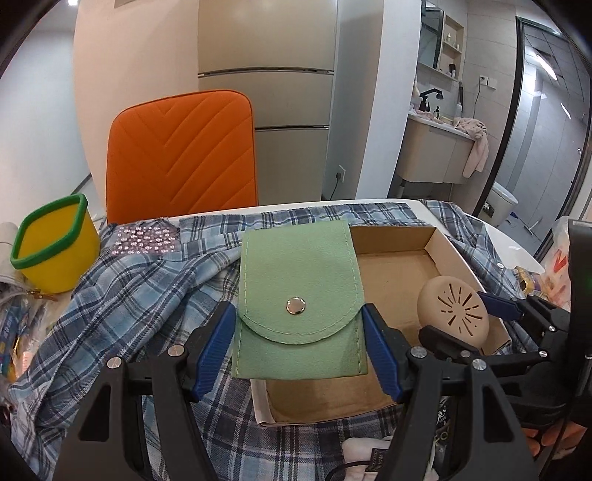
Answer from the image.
What's the extra depth of the point at (178, 194) beyond the green felt snap pouch at pixel (299, 296)?
A) 3 inches
B) 5 inches
C) 11 inches
D) 1 inch
C

What depth does the camera see the point at (423, 164) at?
A) 47 inches
B) 173 inches
C) 72 inches
D) 112 inches
A

Is the point at (127, 197) or is the point at (314, 403) the farther one from the camera?
A) the point at (314, 403)
B) the point at (127, 197)
B

Could you figure out which of the point at (265, 140) and the point at (463, 165) is farther away?
A) the point at (265, 140)
B) the point at (463, 165)
B

Find the depth of the point at (377, 231).
A) 22 inches
B) 103 inches
C) 10 inches
D) 47 inches
C

What's the spatial distance between the green felt snap pouch at pixel (299, 296) and the point at (127, 197)?
A) 5 inches
B) 37 inches
C) 18 inches
D) 9 inches
C

